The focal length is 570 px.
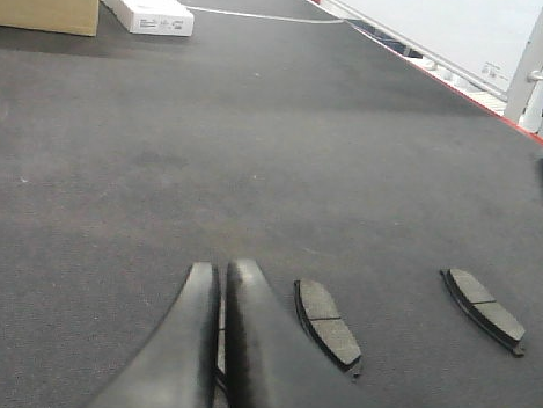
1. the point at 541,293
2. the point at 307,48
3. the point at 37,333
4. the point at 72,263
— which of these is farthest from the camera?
the point at 307,48

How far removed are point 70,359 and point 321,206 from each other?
1.197ft

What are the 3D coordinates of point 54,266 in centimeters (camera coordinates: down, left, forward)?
(5.6, 19.3, 50.3)

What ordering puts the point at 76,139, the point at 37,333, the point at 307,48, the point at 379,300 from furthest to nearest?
the point at 307,48
the point at 76,139
the point at 379,300
the point at 37,333

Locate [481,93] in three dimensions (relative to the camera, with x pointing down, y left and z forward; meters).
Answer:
(-0.241, -0.450, 1.265)

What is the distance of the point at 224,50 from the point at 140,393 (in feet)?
3.818

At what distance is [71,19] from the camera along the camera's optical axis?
1.034 metres

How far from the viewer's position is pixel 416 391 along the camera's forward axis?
48.7cm

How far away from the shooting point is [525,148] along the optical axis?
1.038 meters

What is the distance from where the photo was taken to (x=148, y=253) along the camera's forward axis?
549 mm

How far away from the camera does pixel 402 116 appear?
105.4 centimetres

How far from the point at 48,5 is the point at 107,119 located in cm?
38.7

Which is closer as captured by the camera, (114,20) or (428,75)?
(114,20)

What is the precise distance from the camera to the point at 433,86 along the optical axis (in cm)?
126.8

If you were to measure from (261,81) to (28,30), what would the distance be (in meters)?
0.449

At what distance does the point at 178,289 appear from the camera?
0.518 metres

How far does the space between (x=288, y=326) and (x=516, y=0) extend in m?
1.270

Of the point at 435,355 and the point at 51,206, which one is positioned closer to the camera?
the point at 435,355

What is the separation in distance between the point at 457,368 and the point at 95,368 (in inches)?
11.99

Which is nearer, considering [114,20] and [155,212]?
[155,212]

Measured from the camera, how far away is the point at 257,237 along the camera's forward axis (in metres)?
0.615

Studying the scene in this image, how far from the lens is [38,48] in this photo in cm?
95.5

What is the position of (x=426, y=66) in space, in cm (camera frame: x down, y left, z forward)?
(-34.3, -38.5, 144.1)
